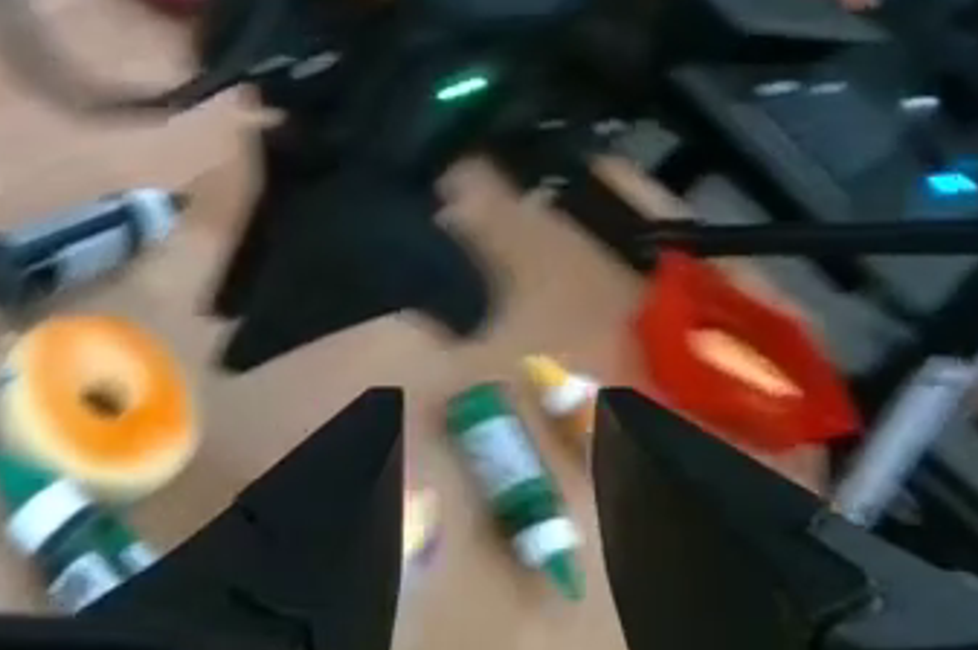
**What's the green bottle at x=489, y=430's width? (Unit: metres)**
I'd say 0.036m.

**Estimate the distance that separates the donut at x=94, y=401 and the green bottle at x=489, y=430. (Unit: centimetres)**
20.3cm

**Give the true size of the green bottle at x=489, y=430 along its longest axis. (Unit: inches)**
4.6in or so.

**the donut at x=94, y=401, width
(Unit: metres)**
Around 0.081m, I'd say.

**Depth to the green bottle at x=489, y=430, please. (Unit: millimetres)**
The depth is 492mm.

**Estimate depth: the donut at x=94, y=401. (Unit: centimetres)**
Close to 38.7cm.

